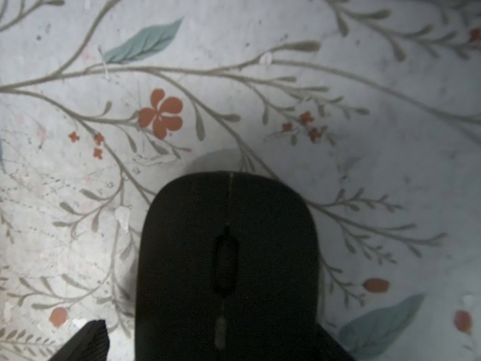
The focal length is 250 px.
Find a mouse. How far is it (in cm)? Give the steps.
Location: (226, 314)
Endpoints: (135, 295), (317, 295)
Size in pixels = 317 - 135 = 182 px
Physical size ≈ 5.6 cm
Distance from the camera = focal length · physical size / size in pixels = 250 · 5.6 / 182 = 7.7 cm
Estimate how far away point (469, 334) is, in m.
0.087
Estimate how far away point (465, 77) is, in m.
0.072
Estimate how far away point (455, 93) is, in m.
0.074
